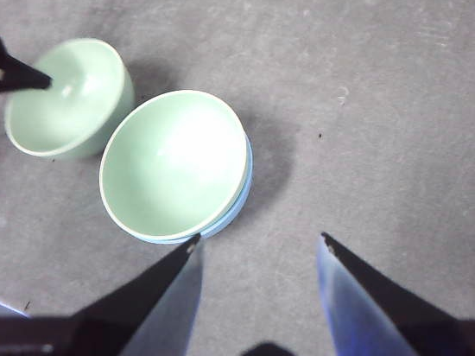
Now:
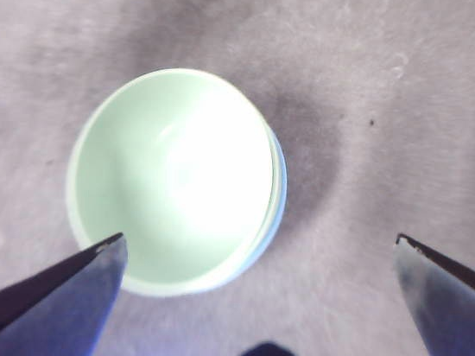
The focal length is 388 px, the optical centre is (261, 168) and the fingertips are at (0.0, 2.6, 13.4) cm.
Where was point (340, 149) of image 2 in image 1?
[295, 154]
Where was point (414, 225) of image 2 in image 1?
[346, 209]
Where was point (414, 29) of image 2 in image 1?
[354, 70]
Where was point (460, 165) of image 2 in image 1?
[382, 167]
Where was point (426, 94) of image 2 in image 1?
[360, 116]
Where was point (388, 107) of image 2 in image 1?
[332, 125]
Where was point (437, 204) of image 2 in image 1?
[364, 194]
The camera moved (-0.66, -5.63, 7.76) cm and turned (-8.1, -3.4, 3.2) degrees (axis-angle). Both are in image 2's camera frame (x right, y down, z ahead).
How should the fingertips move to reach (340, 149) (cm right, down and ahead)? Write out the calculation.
Same point in image 1: (295, 154)
Lens distortion: small
Without the rotation = (295, 154) rotated by (8.1, 3.4, -3.2) degrees = (317, 96)
Shift in y = 96 - 149 = -53 px
Pixels from centre = 96 - 168 = -72 px
Depth = (focal length · move down - pixels from centre · move ahead) / shift = (388 · (-5.63) - (-72) · 7.76) / (-53) = (-2184.44 - (-558.72)) / (-53) = -1625.72 / (-53) = 30.7 cm
Right of the camera = (x - centre x) · depth / focal length = (340 - 261) · 30.7 / 388 = 6.3 cm
Down from the camera = (y - centre y) · depth / focal length = (149 - 168) · 30.7 / 388 = -1.5 cm
Offset = (right, down, depth) - fingertips = (6.3, -1.5, 30.7) - (0.0, 2.6, 13.4) = (6.3, -4.1, 17.3) cm
Between the fingers? no
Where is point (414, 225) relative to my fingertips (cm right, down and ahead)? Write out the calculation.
Same point in image 1: (346, 209)
Lens distortion: small
Without the rotation = (346, 209) rotated by (8.1, 3.4, -3.2) degrees = (371, 149)
Shift in y = 149 - 225 = -76 px
Pixels from centre = 149 - 168 = -19 px
Depth = (focal length · move down - pixels from centre · move ahead) / shift = (388 · (-5.63) - (-19) · 7.76) / (-76) = (-2184.44 - (-147.44)) / (-76) = -2037 / (-76) = 26.8 cm
Right of the camera = (x - centre x) · depth / focal length = (414 - 261) · 26.8 / 388 = 10.6 cm
Down from the camera = (y - centre y) · depth / focal length = (225 - 168) · 26.8 / 388 = 3.9 cm
Offset = (right, down, depth) - fingertips = (10.6, 3.9, 26.8) - (0.0, 2.6, 13.4) = (10.6, 1.3, 13.4) cm
Between the fingers? no
